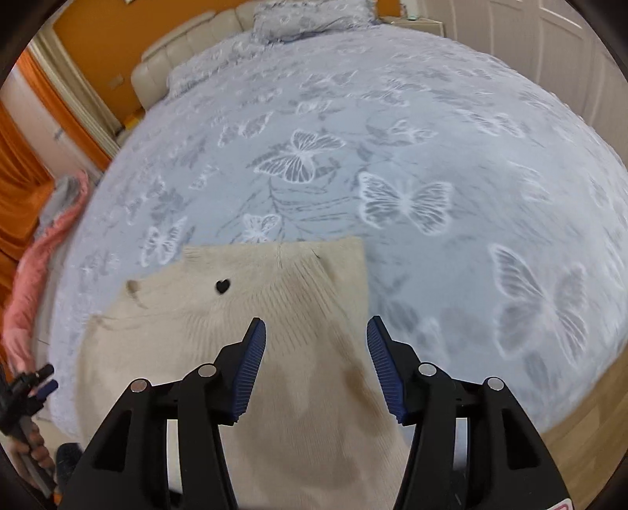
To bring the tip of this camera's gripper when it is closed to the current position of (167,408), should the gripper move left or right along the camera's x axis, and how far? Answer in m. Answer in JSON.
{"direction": "left", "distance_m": 0.053}

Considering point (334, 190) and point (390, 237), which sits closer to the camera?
point (390, 237)

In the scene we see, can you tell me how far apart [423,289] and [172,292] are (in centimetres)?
29.0

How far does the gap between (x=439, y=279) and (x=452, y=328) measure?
47 millimetres

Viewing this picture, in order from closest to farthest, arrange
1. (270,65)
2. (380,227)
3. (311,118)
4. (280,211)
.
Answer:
(380,227) < (280,211) < (311,118) < (270,65)

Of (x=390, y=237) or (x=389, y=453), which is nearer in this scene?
(x=389, y=453)

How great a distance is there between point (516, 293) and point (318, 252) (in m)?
0.200

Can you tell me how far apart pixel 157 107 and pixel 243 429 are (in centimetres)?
185.1

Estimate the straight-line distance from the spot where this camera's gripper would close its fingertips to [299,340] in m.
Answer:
0.076

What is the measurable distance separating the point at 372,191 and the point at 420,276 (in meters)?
0.117

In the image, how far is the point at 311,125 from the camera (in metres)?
0.374

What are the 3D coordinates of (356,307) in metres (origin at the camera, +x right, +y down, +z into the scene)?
(0.035, 0.036, 0.200)

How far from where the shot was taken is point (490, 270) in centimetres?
18.9

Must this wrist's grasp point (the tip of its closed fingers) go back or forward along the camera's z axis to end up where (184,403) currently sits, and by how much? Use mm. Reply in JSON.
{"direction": "back", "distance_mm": 69}

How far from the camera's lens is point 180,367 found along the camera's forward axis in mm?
221

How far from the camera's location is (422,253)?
218mm

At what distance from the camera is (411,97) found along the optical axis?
0.354 m

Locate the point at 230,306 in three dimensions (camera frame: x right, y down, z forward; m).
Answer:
(-0.086, 0.043, 0.235)

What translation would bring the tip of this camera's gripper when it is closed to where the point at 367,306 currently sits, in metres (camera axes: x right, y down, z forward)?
(0.043, -0.001, 0.070)

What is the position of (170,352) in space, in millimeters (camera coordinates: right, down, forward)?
(-167, 101, 233)

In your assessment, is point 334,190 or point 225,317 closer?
point 225,317

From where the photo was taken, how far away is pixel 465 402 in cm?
6.3

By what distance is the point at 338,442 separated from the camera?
0.493 feet

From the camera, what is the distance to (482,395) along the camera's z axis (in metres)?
0.061

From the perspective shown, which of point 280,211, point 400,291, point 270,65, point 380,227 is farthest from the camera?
point 270,65

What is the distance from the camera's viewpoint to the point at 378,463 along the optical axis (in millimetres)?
133

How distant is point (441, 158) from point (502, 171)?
8.8 centimetres
